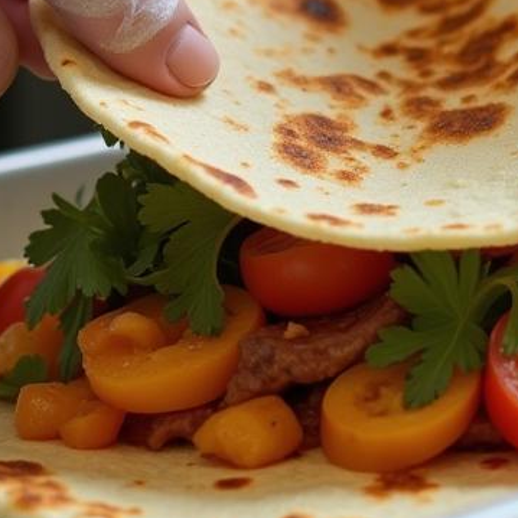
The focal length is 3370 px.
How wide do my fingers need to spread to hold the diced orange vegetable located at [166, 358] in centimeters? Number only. 2.2
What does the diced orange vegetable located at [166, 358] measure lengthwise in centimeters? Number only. 3.5
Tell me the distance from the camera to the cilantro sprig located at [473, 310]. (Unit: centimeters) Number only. 62.4
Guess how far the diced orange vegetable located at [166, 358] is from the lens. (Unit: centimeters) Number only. 63.2
